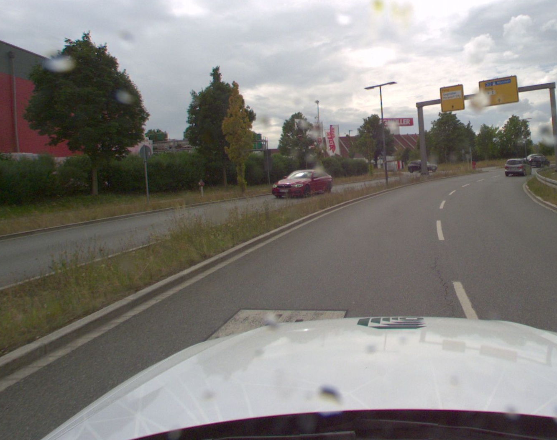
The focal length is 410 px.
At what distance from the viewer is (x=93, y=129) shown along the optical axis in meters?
23.9

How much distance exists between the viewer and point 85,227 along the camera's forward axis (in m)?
14.2

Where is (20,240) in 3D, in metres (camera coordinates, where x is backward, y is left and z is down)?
(-12.18, 6.05, 0.38)

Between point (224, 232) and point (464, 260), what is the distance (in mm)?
5657

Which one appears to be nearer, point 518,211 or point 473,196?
point 518,211

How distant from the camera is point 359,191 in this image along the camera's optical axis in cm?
1964

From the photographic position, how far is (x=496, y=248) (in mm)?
6689

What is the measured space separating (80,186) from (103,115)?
6.75 meters

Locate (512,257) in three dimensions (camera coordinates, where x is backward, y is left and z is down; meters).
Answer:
(-6.07, -3.82, 0.66)

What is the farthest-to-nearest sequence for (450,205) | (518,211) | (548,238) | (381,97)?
(381,97) > (450,205) > (518,211) > (548,238)

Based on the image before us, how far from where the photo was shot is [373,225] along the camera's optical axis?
33.5 feet

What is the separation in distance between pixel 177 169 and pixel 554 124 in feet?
90.4

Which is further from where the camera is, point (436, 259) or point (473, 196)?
point (473, 196)

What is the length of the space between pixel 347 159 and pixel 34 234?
39.7m

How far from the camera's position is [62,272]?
713 cm

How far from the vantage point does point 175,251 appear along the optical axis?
26.1 ft

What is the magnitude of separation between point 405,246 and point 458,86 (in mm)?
27825

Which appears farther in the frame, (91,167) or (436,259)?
(91,167)

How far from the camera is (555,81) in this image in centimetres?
2503

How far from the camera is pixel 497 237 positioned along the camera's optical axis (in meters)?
7.73

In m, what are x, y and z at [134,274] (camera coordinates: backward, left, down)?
(-6.15, 1.76, 0.66)

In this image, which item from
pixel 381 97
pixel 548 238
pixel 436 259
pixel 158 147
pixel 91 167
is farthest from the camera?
pixel 158 147

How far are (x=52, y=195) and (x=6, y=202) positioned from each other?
408 cm
